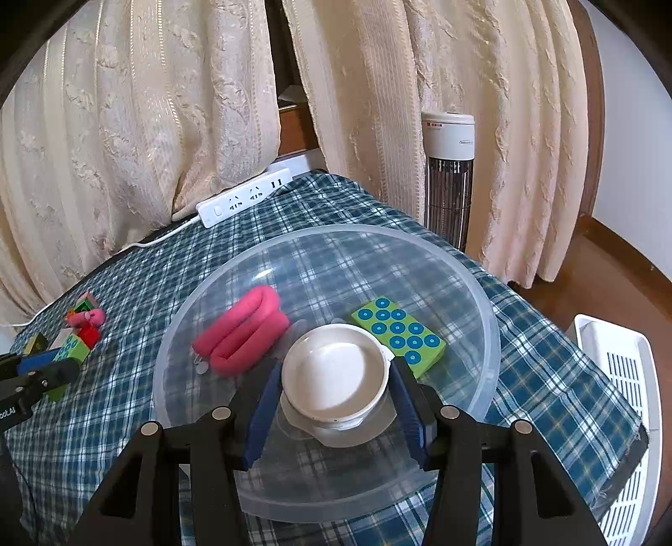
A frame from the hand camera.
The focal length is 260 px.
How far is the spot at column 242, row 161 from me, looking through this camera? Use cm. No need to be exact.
36cm or so.
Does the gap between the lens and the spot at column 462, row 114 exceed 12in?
Yes
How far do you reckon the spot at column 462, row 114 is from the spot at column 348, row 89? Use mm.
Best guess: 238mm.
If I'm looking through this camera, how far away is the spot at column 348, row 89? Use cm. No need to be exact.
40cm, roughly.
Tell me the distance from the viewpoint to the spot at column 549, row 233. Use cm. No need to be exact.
89cm or so.
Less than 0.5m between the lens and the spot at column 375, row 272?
Yes
